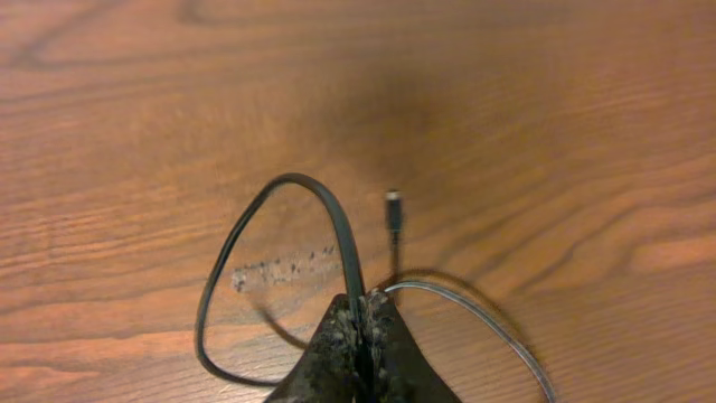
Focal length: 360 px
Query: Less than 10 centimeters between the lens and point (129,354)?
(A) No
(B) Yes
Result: A
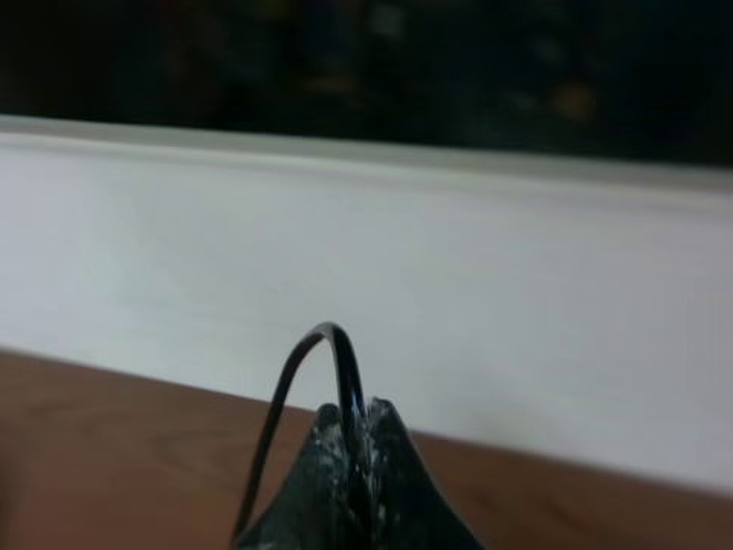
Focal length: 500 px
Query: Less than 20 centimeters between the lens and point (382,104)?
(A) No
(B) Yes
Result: A
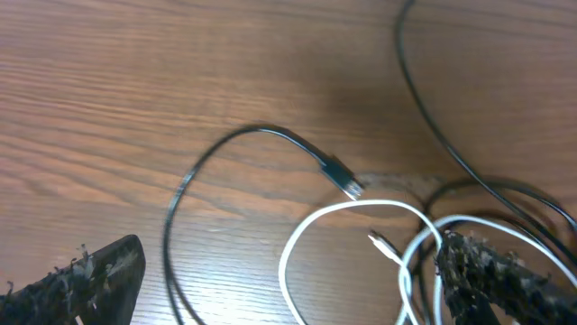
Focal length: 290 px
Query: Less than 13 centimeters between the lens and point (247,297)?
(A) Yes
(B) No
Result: B
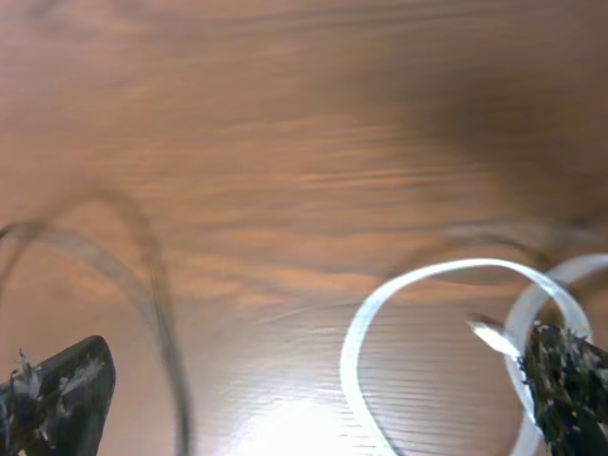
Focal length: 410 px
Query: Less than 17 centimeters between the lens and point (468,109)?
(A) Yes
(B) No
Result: B
